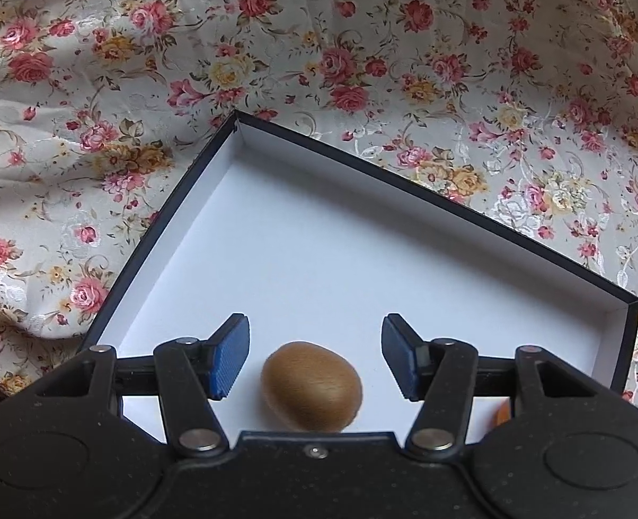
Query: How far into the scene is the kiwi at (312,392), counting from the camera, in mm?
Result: Approximately 185 mm
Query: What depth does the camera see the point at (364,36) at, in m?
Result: Approximately 0.269 m
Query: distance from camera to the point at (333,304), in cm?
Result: Approximately 26.0 cm
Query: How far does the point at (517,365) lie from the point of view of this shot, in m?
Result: Approximately 0.088 m
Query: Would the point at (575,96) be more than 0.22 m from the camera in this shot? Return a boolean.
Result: True
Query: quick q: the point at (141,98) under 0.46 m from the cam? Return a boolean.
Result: True
